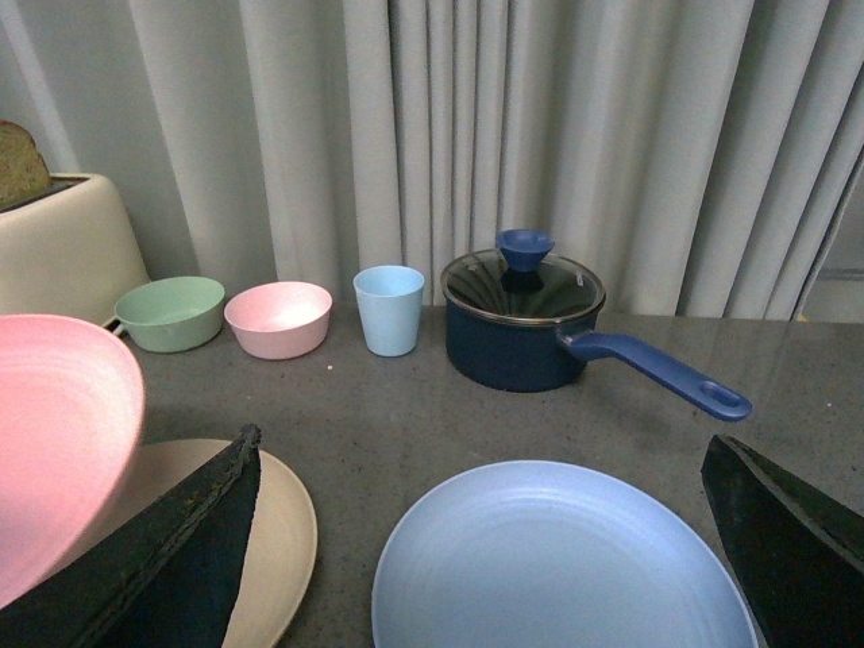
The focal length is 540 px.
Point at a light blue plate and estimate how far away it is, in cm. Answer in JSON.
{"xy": [537, 554], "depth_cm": 37.7}
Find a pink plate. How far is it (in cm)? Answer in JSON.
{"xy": [70, 378], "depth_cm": 35.1}
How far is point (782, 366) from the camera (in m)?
0.608
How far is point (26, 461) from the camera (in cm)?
31.8
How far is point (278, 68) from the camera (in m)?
0.564
